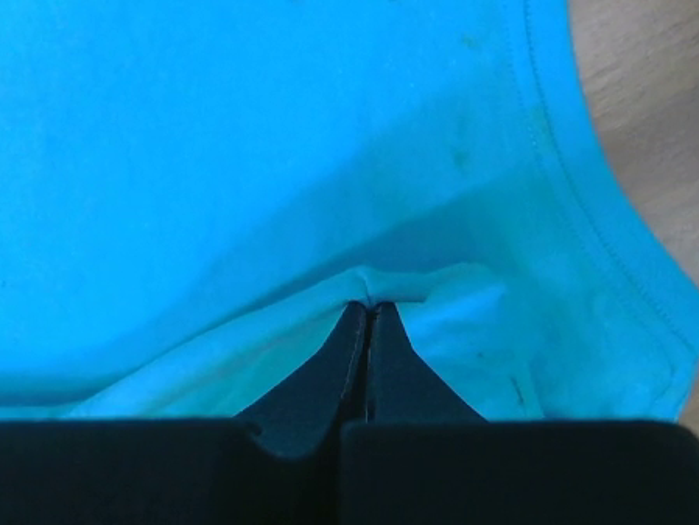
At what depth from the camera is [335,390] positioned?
93 millimetres

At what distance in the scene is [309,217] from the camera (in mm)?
230

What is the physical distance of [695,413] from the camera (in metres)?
0.22

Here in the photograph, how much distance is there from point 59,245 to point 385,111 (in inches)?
5.68

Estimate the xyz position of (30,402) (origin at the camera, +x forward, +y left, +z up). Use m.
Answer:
(0.277, 0.138, -0.060)

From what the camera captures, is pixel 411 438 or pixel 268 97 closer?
pixel 411 438

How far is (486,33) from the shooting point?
201mm

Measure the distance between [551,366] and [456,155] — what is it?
3.35 inches

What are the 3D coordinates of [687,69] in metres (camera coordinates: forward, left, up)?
(0.190, -0.111, 0.064)

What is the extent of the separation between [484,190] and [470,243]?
0.02 m

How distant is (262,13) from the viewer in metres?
0.22

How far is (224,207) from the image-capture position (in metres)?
0.24

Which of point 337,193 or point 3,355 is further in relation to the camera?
point 3,355

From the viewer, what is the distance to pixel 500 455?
33mm

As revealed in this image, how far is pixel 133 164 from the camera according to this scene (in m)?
0.24

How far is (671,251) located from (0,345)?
0.899 ft

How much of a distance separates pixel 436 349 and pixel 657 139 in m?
0.11

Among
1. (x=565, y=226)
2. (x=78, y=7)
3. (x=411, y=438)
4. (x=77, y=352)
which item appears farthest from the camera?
(x=77, y=352)

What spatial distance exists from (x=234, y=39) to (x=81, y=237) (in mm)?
102

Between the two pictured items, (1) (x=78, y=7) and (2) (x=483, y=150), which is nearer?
(2) (x=483, y=150)

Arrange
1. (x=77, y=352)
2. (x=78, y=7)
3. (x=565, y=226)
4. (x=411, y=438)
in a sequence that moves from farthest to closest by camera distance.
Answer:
(x=77, y=352)
(x=78, y=7)
(x=565, y=226)
(x=411, y=438)

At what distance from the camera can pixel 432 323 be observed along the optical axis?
21.9cm

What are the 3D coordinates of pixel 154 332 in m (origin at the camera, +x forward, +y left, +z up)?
(0.256, 0.079, -0.028)
